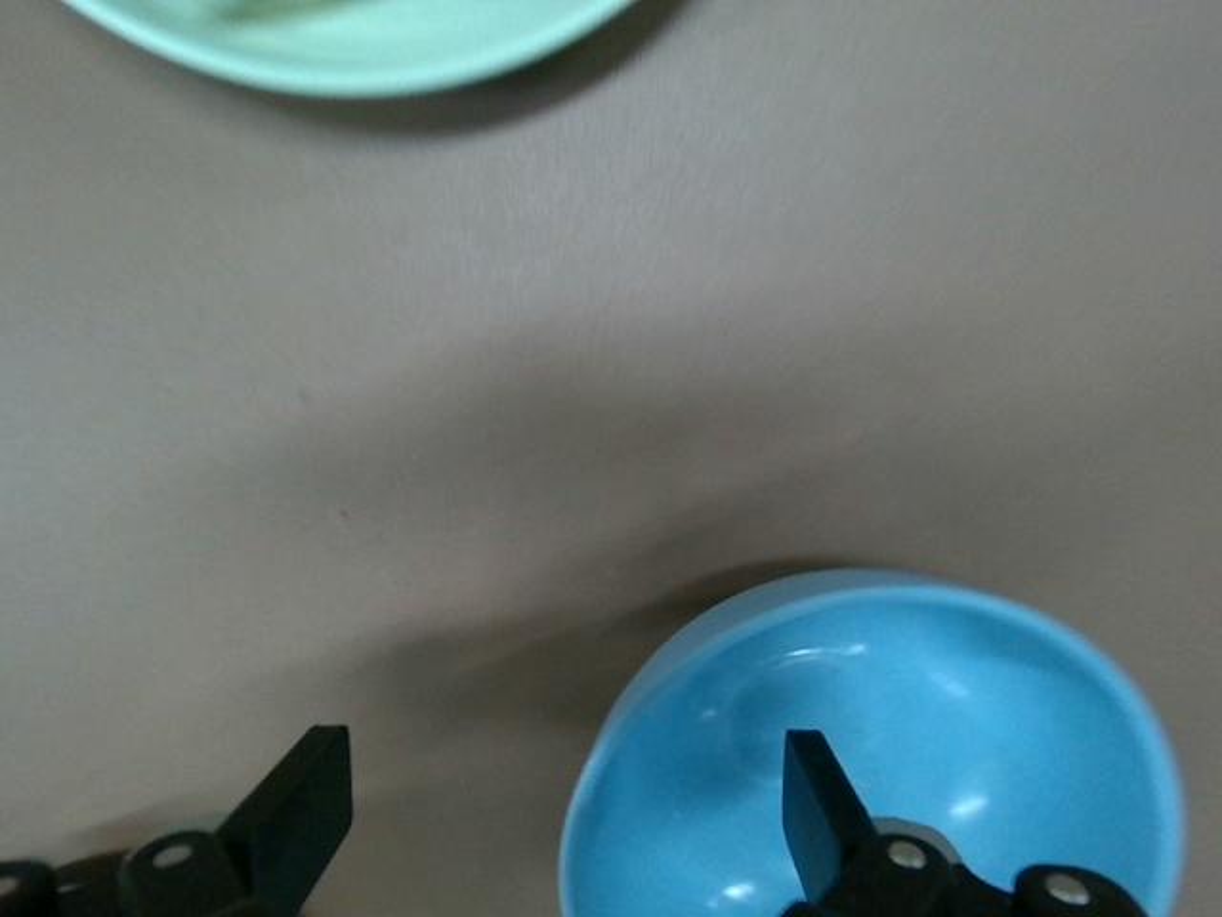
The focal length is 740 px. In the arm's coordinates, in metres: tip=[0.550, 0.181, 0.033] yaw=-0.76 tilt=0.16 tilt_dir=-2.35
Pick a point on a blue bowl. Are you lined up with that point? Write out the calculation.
Blue bowl: at (978, 725)
Spot straight below the gripper: (570, 746)
Gap right in the picture ≈ 0.106 m
Gap up in the picture ≈ -0.015 m, ignoring height (the point only appears above the landing spot because of the viewpoint)
Picture right, in the arm's axes = (cos(yaw), sin(yaw)) = (cos(-0.76), sin(-0.76)) = (0.725, -0.689)
Picture up, in the arm's axes = (-sin(yaw), cos(yaw)) = (0.689, 0.725)
Move = gap right × picture right + gap up × picture up = 0.106 × (0.725, -0.689) + (-0.015) × (0.689, 0.725) = (0.067, -0.084) m
Goal = tip + move = (0.550, 0.181) + (0.067, -0.084) = (0.617, 0.097) m
Length of the move = √(0.067² + (-0.084)²) = 0.107 m
Lined up (within 0.02 m)? 0.107 ≥ 0.02, so no
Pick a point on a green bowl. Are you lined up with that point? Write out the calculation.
Green bowl: at (287, 46)
Spot straight below the gripper: (570, 746)
Gap right in the picture ≈ -0.056 m
Gap up in the picture ≈ 0.150 m
Picture right, in the arm's axes = (cos(yaw), sin(yaw)) = (cos(-0.76), sin(-0.76)) = (0.725, -0.689)
Picture up, in the arm's axes = (-sin(yaw), cos(yaw)) = (0.689, 0.725)
Move = gap right × picture right + gap up × picture up = -0.056 × (0.725, -0.689) + 0.150 × (0.689, 0.725) = (0.063, 0.147) m
Goal = tip + move = (0.550, 0.181) + (0.063, 0.147) = (0.613, 0.328) m
Length of the move = √(0.063² + 0.147²) = 0.160 m
Lined up (within 0.02 m)? 0.160 ≥ 0.02, so no
